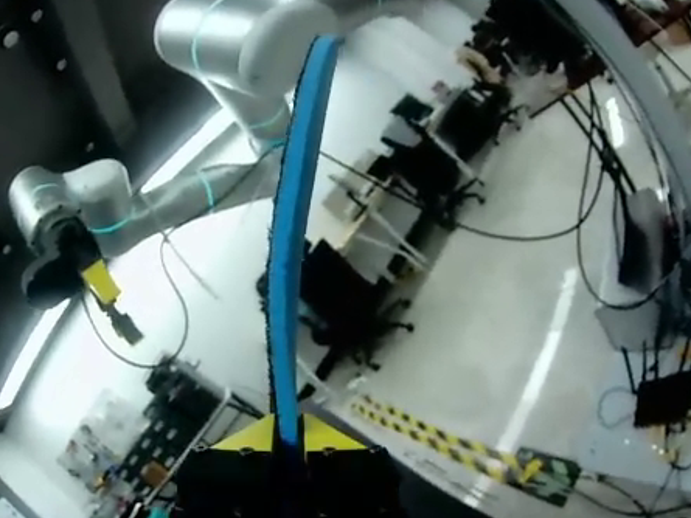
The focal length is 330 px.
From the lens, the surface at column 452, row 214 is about 10 ft away.
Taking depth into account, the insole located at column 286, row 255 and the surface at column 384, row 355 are 8 ft apart.
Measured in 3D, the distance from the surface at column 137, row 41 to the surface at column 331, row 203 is 9 ft.
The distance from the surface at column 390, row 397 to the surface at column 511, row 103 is 12 ft.
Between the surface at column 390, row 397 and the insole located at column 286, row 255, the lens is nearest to the insole located at column 286, row 255.
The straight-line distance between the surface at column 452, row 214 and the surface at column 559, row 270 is 6 ft.
